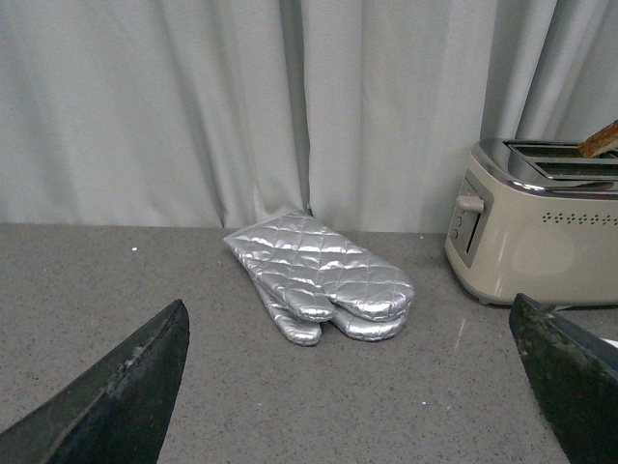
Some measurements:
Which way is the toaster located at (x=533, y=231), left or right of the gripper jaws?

right

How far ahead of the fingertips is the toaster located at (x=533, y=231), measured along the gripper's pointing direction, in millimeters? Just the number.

310

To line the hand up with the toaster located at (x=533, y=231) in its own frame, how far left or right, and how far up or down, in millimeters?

right 252 / down 150

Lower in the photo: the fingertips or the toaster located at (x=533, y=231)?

the fingertips

